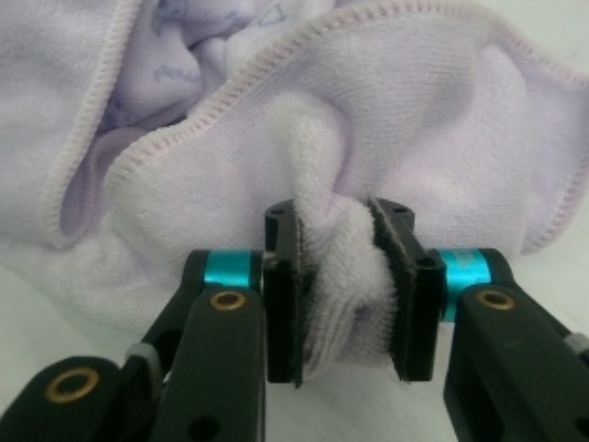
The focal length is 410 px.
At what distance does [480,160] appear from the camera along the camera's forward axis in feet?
0.391

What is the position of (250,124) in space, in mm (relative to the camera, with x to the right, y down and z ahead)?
(-13, -30, 126)

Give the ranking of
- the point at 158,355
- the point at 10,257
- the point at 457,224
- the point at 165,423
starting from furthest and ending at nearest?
the point at 10,257 > the point at 457,224 > the point at 158,355 > the point at 165,423

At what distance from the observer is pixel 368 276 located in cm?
8.8

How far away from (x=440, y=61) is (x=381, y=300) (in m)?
0.066

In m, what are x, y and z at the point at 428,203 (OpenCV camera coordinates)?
(0.037, -0.005, 0.115)

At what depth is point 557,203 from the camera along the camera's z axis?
0.141 metres

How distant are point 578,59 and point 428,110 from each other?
0.152m

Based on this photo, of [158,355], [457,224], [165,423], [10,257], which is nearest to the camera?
[165,423]

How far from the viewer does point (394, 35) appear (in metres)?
0.105

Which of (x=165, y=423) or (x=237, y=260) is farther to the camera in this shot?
(x=237, y=260)

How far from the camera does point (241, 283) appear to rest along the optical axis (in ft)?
0.268

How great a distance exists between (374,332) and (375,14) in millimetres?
78

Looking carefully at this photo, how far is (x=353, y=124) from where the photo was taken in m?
0.114

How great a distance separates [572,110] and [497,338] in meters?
0.121

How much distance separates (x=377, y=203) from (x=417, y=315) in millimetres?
36

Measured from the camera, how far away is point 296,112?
0.115m

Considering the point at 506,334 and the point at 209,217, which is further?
the point at 209,217

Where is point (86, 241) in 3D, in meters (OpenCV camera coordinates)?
(-0.077, 0.008, 0.151)

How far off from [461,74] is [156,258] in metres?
0.104

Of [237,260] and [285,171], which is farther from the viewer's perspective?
[285,171]

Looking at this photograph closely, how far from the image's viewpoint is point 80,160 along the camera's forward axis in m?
0.136

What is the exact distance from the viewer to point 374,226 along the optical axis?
10.1 centimetres
